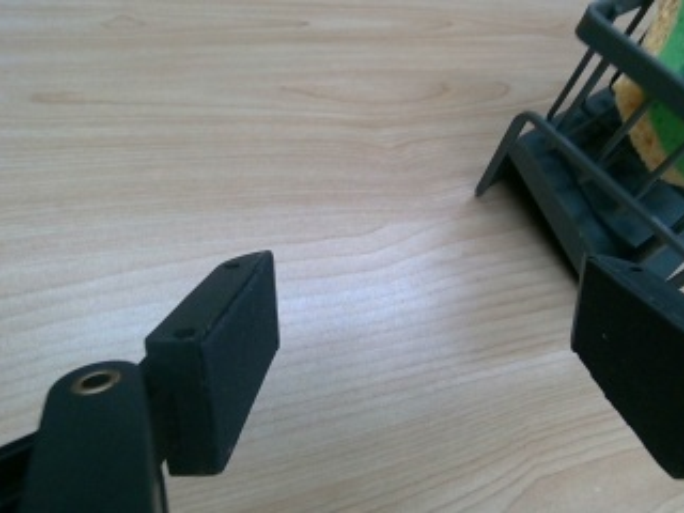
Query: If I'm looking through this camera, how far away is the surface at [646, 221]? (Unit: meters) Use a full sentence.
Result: The z-distance from the camera to the surface at [646, 221] is 0.161 m.
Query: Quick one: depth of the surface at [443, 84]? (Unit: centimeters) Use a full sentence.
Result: The surface at [443, 84] appears at a camera distance of 27.5 cm.
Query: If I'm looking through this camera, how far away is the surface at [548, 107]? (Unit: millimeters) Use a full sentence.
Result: Seen from the camera, the surface at [548, 107] lies at a depth of 277 mm.
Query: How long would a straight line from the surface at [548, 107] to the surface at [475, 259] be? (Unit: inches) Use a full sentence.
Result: The distance separating the surface at [548, 107] and the surface at [475, 259] is roughly 5.1 in.
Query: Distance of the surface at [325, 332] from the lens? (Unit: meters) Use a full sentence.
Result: Relative to the camera, the surface at [325, 332] sits at a depth of 0.189 m.
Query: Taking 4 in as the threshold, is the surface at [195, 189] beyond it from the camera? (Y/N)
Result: Y
